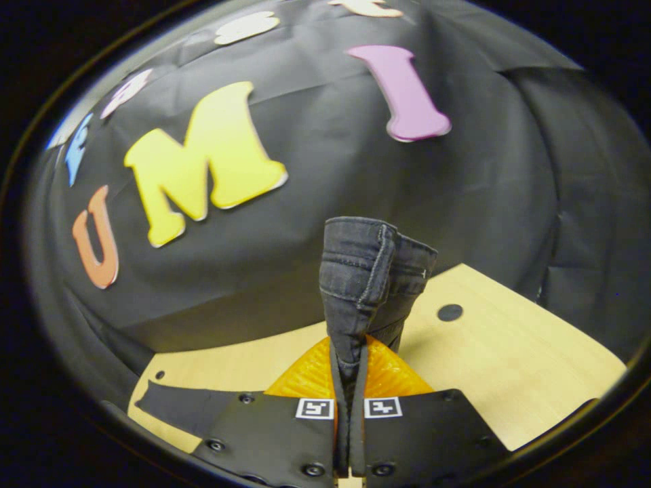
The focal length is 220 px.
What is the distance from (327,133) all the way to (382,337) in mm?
385

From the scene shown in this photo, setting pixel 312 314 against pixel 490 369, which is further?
pixel 312 314

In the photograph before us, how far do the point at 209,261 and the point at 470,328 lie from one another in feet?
1.750

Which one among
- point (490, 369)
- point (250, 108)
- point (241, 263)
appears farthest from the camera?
point (241, 263)

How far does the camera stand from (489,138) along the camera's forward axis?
397mm

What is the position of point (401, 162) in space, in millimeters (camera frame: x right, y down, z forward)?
(150, -190, 394)

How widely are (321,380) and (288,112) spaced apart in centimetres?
44.3

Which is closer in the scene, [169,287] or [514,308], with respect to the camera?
[514,308]

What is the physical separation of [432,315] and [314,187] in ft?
1.155

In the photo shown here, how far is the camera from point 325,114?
34.8 centimetres

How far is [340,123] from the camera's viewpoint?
35.7 cm

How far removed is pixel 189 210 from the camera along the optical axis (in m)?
0.389

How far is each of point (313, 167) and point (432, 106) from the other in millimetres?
331

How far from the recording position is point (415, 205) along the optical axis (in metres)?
0.429

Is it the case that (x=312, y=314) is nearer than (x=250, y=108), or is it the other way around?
(x=250, y=108)

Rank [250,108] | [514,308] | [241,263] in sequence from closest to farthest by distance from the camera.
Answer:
[514,308] < [250,108] < [241,263]

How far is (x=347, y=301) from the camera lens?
103 mm

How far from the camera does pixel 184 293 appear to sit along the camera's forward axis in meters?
0.455

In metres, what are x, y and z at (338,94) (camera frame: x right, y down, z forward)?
(0.016, -0.337, 0.335)

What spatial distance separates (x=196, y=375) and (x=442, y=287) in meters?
0.669

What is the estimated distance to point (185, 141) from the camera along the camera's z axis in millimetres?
334

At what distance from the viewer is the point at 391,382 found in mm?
76

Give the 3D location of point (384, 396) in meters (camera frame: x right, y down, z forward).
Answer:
(0.023, 0.072, 0.066)
